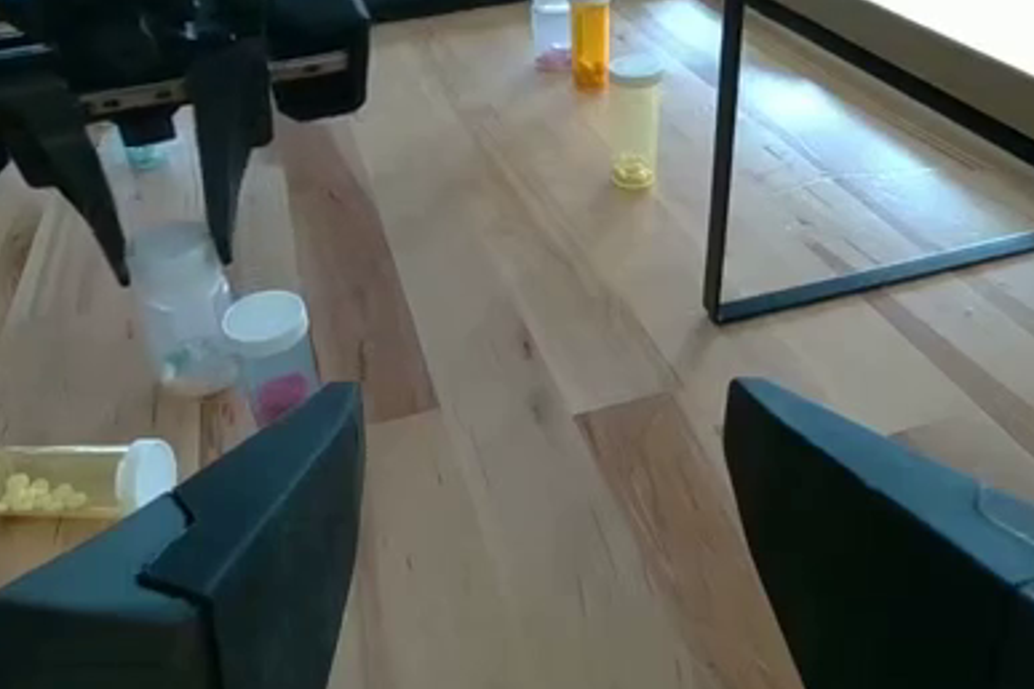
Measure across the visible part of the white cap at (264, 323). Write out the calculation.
Actual size ~ 2.5 cm
Opposite edges: (226, 333), (306, 313)
Size in pixels = sqrt((306 - 226)**2 + (333 - 313)**2) = 82 px
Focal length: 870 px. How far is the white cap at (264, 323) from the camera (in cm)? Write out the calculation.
Distance = focal length * actual size / size in pixels = 870 * 2.5 / 82 = 26.5 cm
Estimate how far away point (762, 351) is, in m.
0.332
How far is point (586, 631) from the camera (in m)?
0.240
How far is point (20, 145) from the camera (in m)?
0.297
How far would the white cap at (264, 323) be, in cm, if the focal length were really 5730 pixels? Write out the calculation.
Distance = focal length * actual size / size in pixels = 5730 * 2.5 / 82 = 174.7 cm
